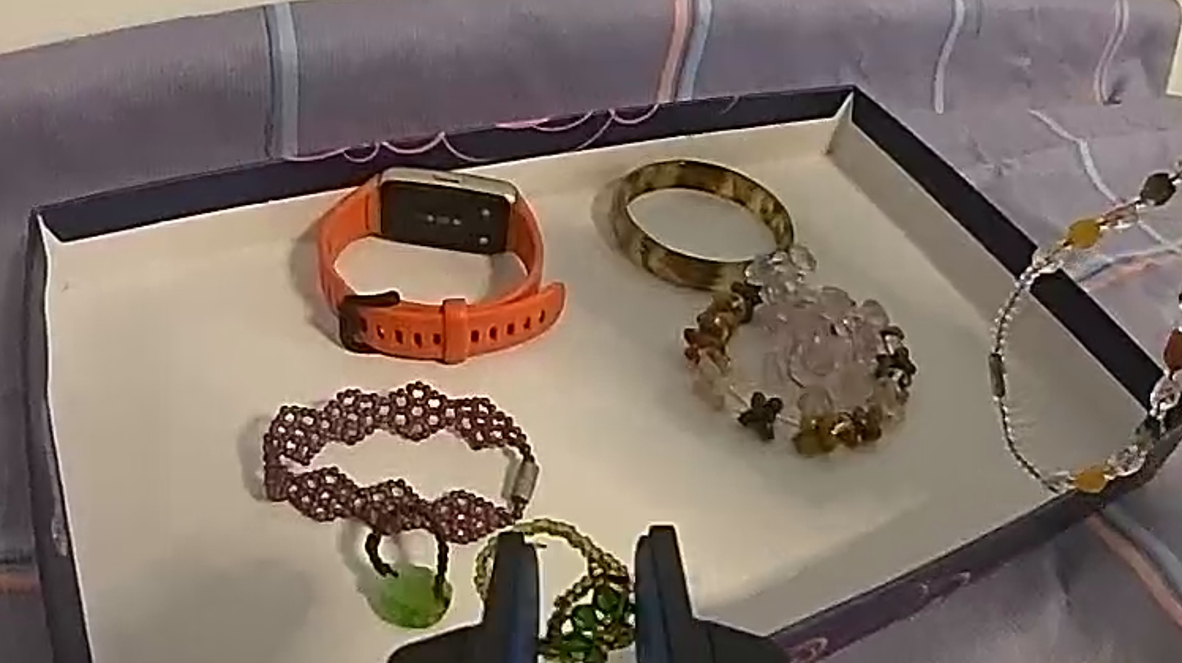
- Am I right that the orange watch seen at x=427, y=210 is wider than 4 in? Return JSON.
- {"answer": false}
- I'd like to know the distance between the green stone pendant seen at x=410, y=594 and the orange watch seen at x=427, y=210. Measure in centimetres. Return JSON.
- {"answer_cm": 12.9}
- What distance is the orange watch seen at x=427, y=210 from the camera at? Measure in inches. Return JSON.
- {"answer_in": 11.5}
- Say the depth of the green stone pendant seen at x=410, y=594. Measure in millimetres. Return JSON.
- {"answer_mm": 203}
